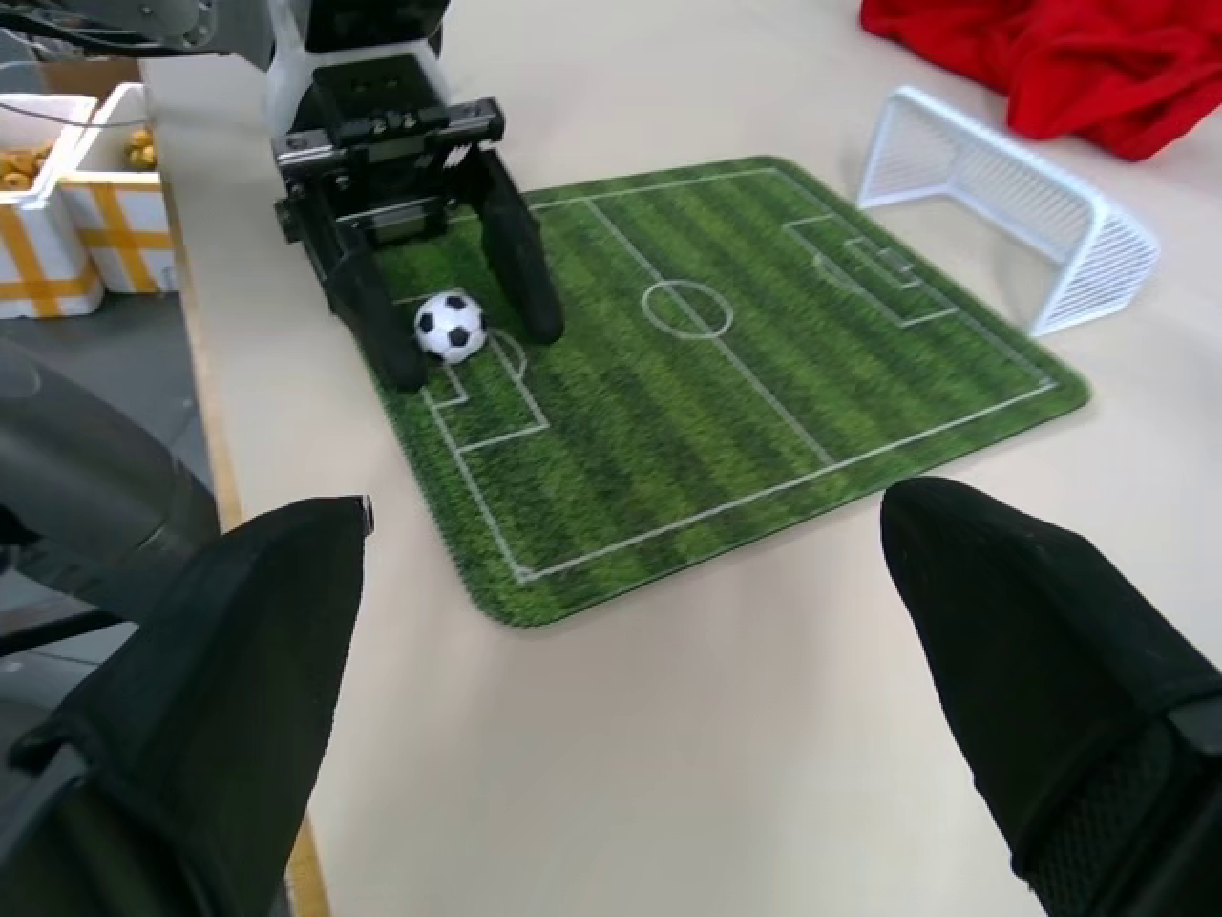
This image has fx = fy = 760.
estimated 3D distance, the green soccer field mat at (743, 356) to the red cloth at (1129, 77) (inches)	14.1
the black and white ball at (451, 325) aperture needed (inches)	0.9
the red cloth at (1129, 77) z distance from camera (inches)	17.2
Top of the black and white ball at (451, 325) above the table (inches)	0.7
